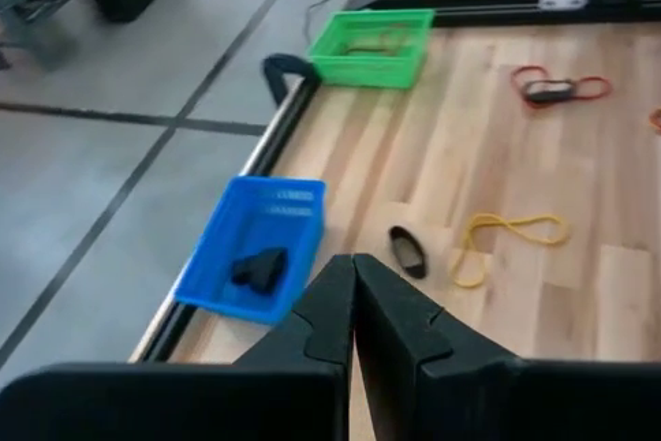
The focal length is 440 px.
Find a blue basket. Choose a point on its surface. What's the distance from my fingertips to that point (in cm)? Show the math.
Where the fingertips would meet: pixel (356, 276), depth ≈ 11.0 cm
Blue basket: pixel (268, 215), depth ≈ 51.1 cm
Ahead = object depth - fingertip depth = 51.1 - 11.0 = 40.1 cm
Right of the fingertips ≈ -6.5 cm
Down from the fingertips ≈ -0.1 cm
Straight-line distance = √(ahead² + right² + down²) = √(40.1² + (-6.5)² + (-0.1)²) = 40.6 cm
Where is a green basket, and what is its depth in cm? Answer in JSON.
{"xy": [359, 37], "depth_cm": 66.9}
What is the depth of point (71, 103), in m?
2.71
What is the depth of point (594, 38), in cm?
55.5
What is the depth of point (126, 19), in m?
3.26
